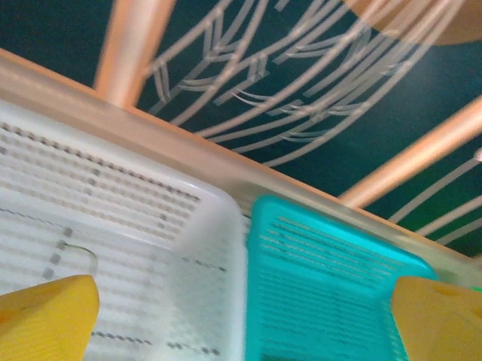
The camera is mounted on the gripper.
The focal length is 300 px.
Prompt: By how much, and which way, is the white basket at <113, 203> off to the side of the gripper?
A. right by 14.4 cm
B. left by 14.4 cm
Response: B

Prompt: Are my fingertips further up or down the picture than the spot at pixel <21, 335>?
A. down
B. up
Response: B

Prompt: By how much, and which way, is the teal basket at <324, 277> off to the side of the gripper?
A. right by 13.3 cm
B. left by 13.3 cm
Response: A

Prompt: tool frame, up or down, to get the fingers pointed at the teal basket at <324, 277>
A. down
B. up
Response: A

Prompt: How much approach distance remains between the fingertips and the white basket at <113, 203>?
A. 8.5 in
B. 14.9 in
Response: A

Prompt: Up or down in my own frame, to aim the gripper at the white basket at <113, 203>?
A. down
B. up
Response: A

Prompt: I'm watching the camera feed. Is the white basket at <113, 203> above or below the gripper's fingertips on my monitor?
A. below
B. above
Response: B

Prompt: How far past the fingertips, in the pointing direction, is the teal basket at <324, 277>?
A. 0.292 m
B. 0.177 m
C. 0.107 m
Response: A

